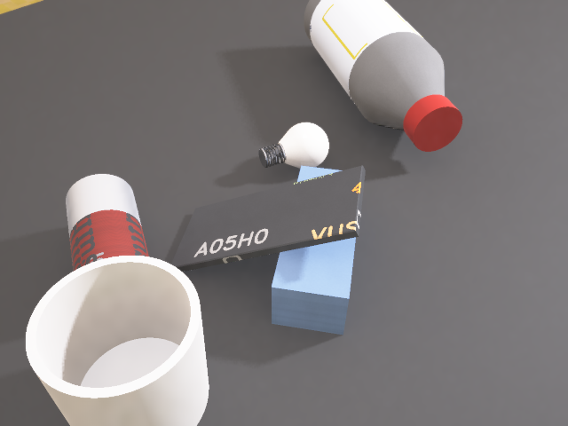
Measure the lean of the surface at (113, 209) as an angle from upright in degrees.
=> 68
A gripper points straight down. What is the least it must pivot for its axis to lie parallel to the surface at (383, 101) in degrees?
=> 7
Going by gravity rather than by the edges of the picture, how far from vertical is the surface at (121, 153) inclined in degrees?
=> 90
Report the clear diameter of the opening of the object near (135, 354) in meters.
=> 0.050
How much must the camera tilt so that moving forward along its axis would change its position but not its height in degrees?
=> 44
